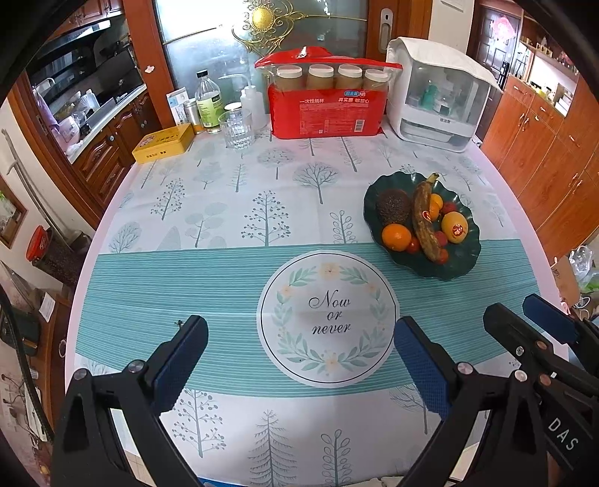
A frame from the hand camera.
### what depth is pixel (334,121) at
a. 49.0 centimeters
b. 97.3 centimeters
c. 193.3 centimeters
a. 49.0 centimeters

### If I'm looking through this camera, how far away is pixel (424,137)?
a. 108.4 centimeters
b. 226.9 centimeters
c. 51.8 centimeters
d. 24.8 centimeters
c. 51.8 centimeters

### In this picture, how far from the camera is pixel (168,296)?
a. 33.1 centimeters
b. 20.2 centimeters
a. 33.1 centimeters

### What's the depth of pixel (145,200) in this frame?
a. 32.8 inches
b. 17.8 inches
b. 17.8 inches

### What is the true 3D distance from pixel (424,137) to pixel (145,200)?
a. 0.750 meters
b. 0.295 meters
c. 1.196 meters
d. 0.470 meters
a. 0.750 meters

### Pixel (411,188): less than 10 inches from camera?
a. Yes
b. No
b. No

